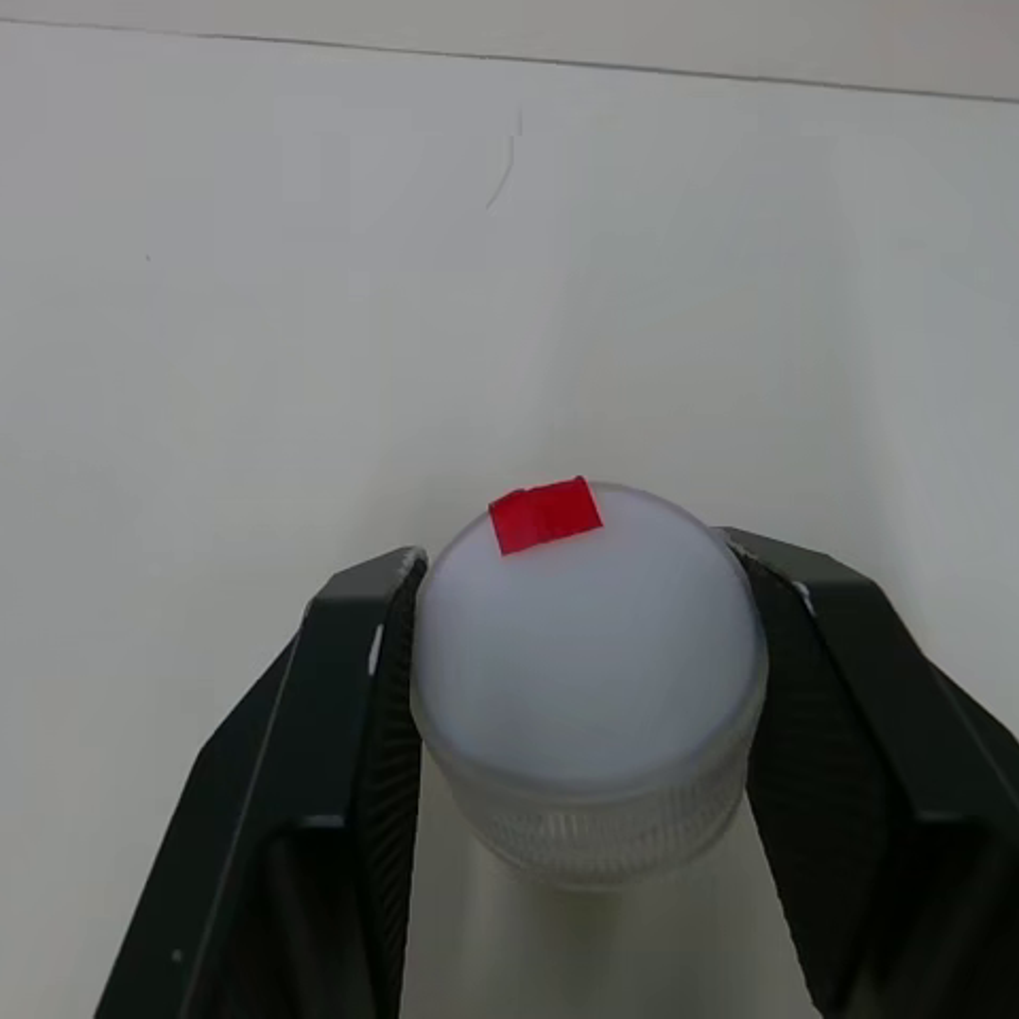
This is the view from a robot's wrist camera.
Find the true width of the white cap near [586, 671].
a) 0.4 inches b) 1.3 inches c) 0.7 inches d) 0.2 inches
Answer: b)
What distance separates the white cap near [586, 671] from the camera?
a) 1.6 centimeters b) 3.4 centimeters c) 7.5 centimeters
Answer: c)
